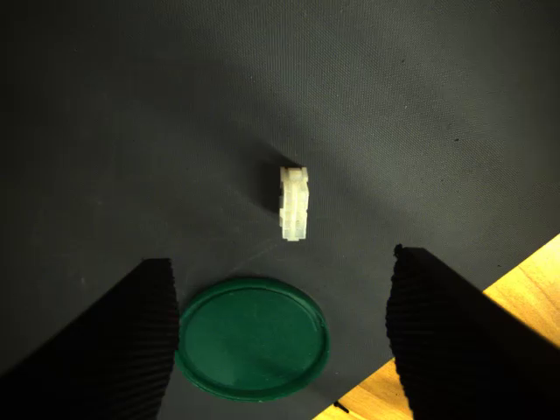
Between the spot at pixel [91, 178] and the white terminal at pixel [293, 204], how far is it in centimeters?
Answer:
~7.8 centimetres
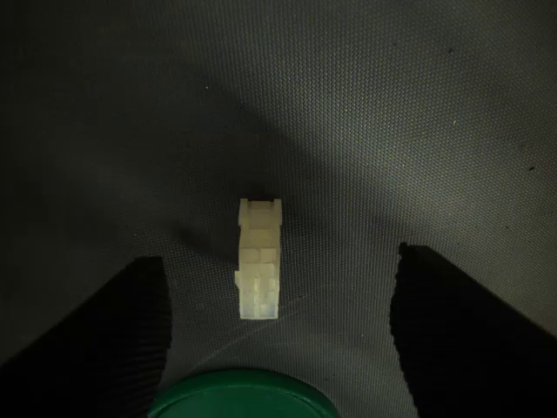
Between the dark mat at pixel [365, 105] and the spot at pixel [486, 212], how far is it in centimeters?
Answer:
~4.6 centimetres
